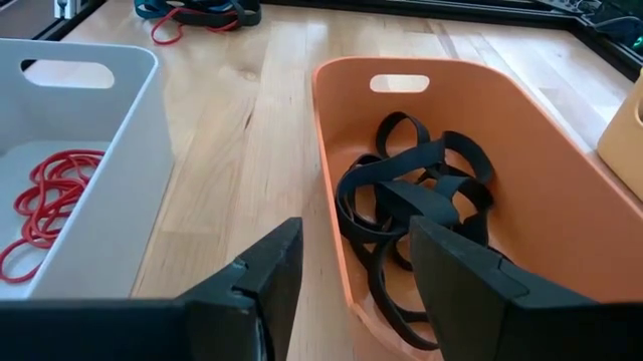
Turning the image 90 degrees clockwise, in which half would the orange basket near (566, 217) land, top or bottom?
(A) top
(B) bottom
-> B
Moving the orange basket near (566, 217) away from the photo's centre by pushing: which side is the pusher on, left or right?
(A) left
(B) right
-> A
